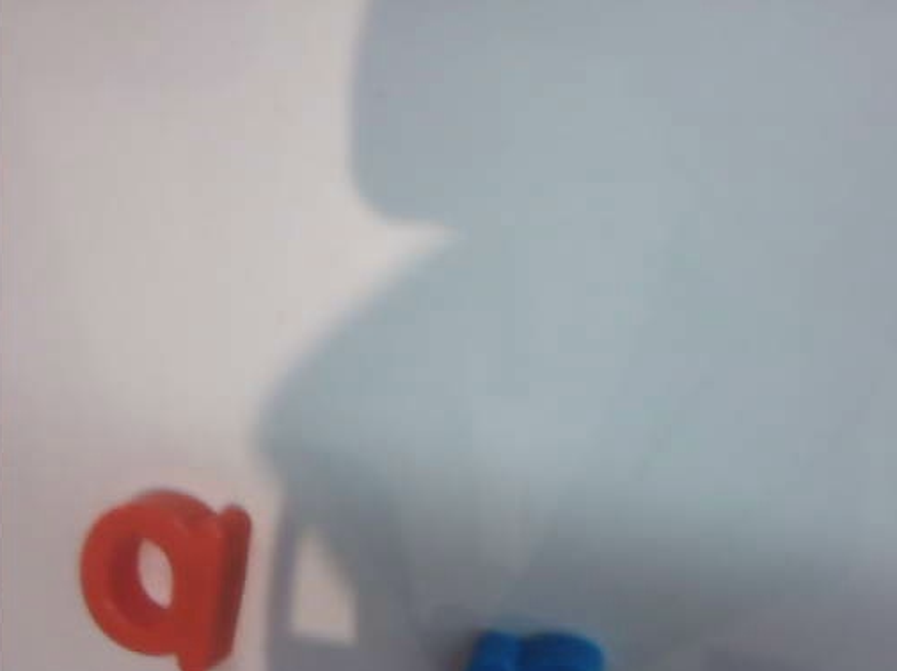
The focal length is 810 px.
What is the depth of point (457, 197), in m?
0.092
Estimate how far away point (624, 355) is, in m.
0.091
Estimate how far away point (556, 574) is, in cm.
9.9
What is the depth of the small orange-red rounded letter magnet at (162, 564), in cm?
10.9
